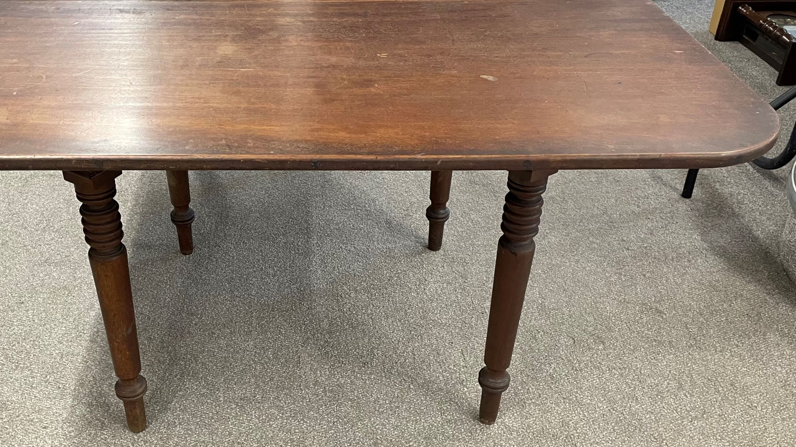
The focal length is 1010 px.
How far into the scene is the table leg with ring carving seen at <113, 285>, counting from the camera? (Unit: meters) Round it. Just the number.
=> 2.22
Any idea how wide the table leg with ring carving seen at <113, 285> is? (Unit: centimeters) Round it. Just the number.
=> 8
